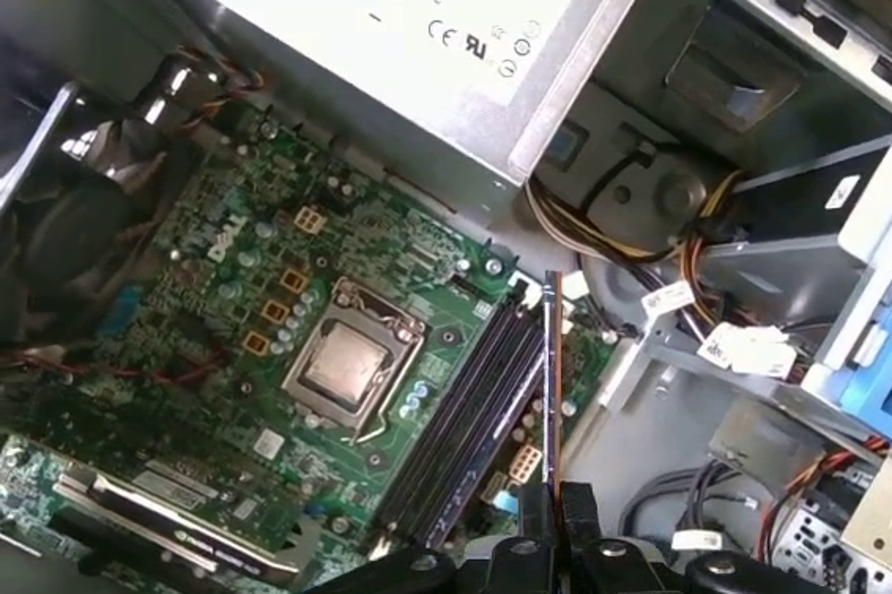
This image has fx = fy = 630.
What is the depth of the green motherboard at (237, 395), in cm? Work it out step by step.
True size ≈ 24.4 cm
Edges: (127, 584), (367, 176)
Apparent size = √((367 - 127)² + (584 - 176)²) = 473 px
Depth = focal length · true size / apparent size = 630 · 24.4 / 473 = 32.5 cm
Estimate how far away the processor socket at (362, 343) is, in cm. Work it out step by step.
True size ≈ 6.8 cm
Edges: (323, 417), (386, 301)
Apparent size = √((386 - 323)² + (417 - 301)²) = 132 px
Depth = focal length · true size / apparent size = 630 · 6.8 / 132 = 32.5 cm
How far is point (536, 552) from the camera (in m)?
0.118
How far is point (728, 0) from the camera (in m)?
0.183
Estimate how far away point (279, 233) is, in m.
0.316
